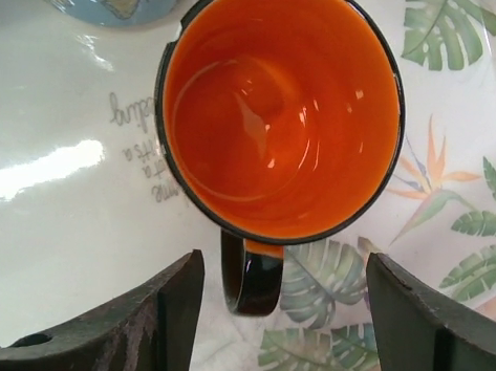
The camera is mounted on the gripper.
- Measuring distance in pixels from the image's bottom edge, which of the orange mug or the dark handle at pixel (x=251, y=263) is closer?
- the dark handle
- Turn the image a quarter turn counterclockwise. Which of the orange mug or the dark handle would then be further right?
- the dark handle
